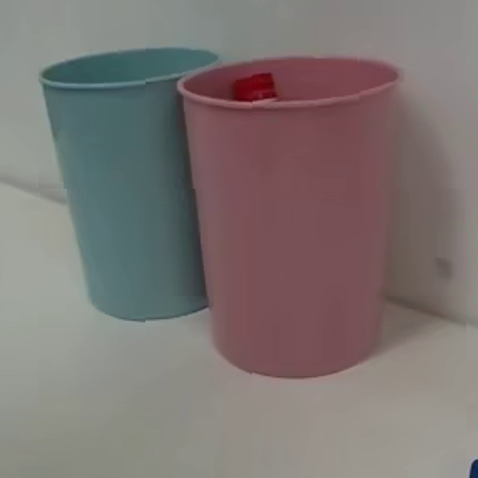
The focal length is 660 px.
Input: Before the grasp: does the pink bin at (293, 219) fit within a 10 in grip aperture? Reply YES or NO.
Output: YES
Input: The pink bin at (293, 219) length, in inches? Just the number.
Output: 10.4
Input: how far away is the light blue bin at (121, 141) from the camera in this shot
I need it in inches. Just the number.
Output: 21.1
